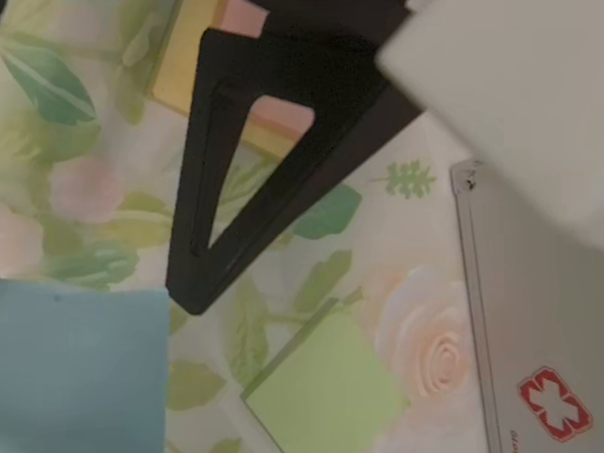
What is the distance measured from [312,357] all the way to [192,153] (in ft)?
0.74

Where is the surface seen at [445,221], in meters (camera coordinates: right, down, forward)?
(0.078, -0.004, 0.429)

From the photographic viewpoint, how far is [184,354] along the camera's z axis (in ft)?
1.10

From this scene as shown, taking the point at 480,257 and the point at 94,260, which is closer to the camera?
the point at 94,260

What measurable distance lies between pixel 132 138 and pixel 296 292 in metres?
0.13

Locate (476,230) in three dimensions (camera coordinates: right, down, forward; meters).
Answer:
(0.098, 0.001, 0.442)

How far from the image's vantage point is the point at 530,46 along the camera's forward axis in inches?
2.95

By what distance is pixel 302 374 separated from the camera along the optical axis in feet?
1.25

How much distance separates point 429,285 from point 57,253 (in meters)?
0.24

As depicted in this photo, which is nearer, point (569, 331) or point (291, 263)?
point (291, 263)

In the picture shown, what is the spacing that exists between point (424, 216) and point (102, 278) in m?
0.20

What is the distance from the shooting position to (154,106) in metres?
0.31

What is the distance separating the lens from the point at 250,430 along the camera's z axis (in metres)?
0.37

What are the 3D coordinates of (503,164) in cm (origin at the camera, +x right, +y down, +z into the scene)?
(2.0, -0.7, 8.0)

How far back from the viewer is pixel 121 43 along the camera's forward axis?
0.29 metres

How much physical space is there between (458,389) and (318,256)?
138 millimetres

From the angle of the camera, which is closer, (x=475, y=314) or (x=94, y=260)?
(x=94, y=260)

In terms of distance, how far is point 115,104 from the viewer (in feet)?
0.97

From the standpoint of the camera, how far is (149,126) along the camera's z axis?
1.013ft

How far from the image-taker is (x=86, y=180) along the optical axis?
29.2 cm

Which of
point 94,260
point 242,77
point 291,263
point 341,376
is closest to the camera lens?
point 242,77

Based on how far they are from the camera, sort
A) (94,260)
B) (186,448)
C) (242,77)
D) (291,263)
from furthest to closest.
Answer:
1. (291,263)
2. (186,448)
3. (94,260)
4. (242,77)

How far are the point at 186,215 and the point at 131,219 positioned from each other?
142 millimetres
